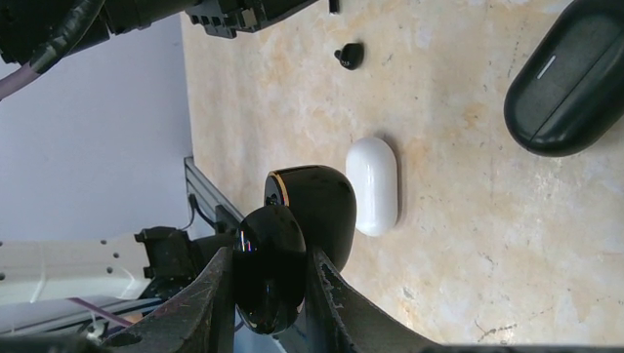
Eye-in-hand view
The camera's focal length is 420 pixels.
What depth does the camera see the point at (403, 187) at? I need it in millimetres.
279 mm
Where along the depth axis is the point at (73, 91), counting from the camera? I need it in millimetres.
681 mm
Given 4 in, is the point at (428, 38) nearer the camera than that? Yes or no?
no
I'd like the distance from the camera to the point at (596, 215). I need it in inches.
7.0 in
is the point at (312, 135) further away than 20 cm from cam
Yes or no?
yes
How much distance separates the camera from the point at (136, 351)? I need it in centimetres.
5.8 cm
